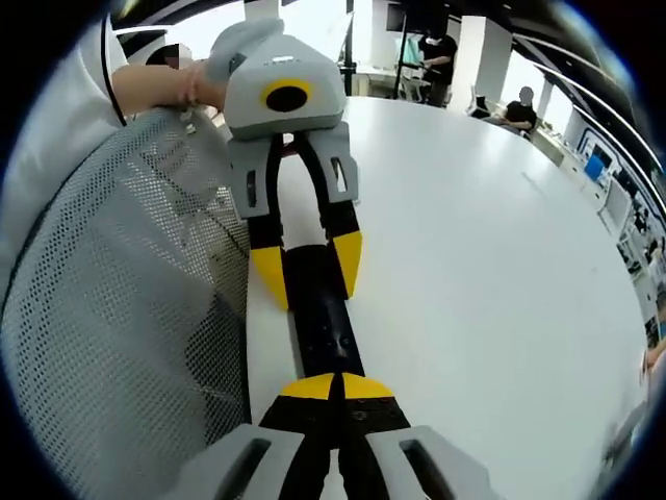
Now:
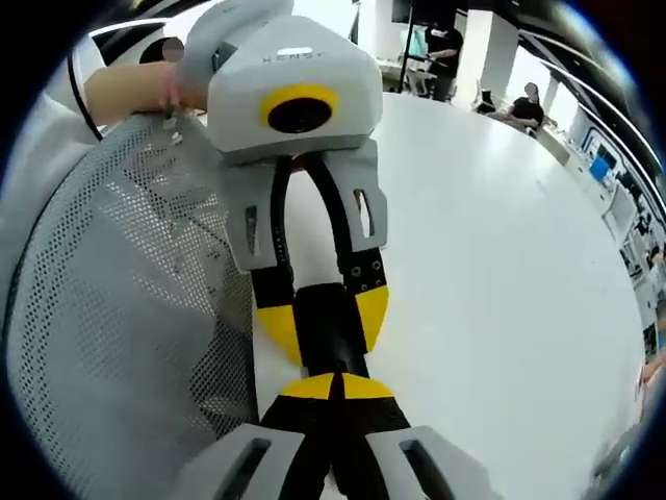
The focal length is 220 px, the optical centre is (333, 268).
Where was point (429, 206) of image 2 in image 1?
[409, 189]
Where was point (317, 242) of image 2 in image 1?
[307, 216]
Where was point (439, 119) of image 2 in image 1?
[428, 121]
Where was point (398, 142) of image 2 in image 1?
[385, 139]
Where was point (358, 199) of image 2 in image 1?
[334, 166]
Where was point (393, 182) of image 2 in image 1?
[378, 171]
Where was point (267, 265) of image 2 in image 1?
[262, 213]
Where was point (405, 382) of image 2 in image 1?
[385, 333]
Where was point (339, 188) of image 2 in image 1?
[319, 155]
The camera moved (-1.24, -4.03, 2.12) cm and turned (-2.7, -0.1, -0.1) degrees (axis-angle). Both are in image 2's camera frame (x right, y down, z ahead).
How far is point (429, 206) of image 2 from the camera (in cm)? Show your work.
Same point in image 1: (409, 189)
Lens distortion: too large to triangulate
Depth by eye: about 22.9 cm
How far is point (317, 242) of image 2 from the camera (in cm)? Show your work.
Same point in image 1: (307, 216)
Lens distortion: small
With the camera's turn undone = (307, 216) rotated by (2.7, 0.1, 0.1) degrees = (307, 205)
Shift in y = 205 - 242 = -37 px
Pixels from centre = 205 - 268 = -63 px
Depth = (focal length * move down - pixels from centre * move ahead) / shift = (220 * (-4.03) - (-63) * 2.12) / (-37) = (-886.6 - (-133.56)) / (-37) = -753.04 / (-37) = 20.4 cm
